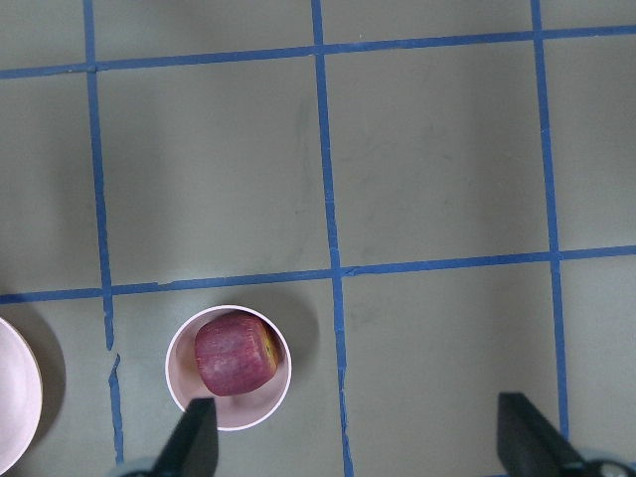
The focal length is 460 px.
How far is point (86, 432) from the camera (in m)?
0.485
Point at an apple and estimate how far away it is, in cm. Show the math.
Location: (235, 347)
Opposite edges: (223, 315), (249, 392)
Size in pixels = √((249 − 223)² + (392 − 315)²) = 81 px
Real size ≈ 7.7 cm
Depth = focal length × real size ÷ size in pixels = 460 × 7.7 ÷ 81 = 43.7 cm
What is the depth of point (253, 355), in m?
0.426
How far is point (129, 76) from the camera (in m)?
0.483
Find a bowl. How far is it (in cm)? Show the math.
Location: (241, 411)
Opposite edges: (174, 337), (285, 395)
Size in pixels = √((285 − 174)² + (395 − 337)²) = 125 px
Real size ≈ 12.0 cm
Depth = focal length × real size ÷ size in pixels = 460 × 12.0 ÷ 125 = 44.2 cm
